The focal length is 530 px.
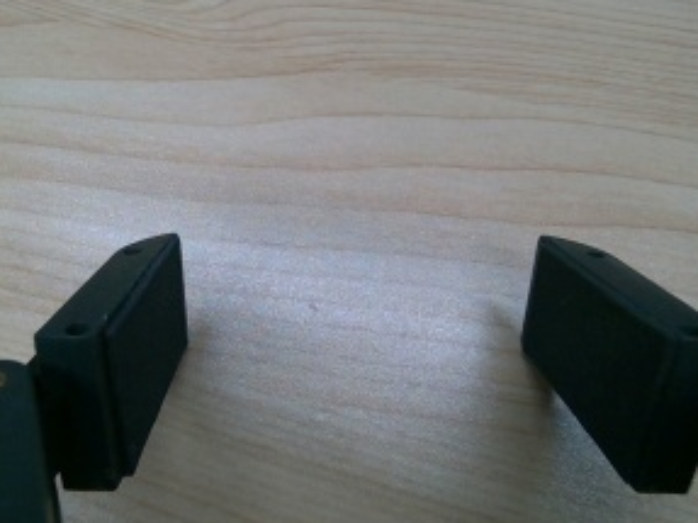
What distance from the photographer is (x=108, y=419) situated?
0.204 ft

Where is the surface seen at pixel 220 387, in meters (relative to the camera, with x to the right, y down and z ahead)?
(-0.025, 0.024, 0.101)

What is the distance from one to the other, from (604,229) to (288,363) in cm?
7.7

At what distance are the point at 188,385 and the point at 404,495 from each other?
0.045 meters

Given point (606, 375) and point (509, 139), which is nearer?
point (606, 375)

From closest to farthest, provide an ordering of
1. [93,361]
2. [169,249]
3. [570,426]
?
[93,361] → [169,249] → [570,426]

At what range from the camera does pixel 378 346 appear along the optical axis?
0.351ft

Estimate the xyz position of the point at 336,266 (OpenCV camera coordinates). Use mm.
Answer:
(-3, 1, 114)

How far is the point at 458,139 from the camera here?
0.431ft

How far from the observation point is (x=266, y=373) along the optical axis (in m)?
0.103

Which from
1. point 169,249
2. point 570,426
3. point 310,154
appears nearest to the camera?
point 169,249

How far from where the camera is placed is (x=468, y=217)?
12.2 centimetres

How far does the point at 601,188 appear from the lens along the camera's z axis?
128 mm

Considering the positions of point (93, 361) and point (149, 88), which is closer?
point (93, 361)

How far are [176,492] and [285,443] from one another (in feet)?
0.069

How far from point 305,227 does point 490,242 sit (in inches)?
1.62

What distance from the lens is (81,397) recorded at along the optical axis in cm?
6.0

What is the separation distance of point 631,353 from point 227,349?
0.069m

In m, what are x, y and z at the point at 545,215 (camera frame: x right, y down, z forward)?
(0.045, -0.011, 0.124)

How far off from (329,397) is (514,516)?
3.8 cm

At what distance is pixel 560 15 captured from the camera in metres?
0.154

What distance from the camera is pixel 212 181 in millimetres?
121

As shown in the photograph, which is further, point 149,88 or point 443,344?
point 149,88
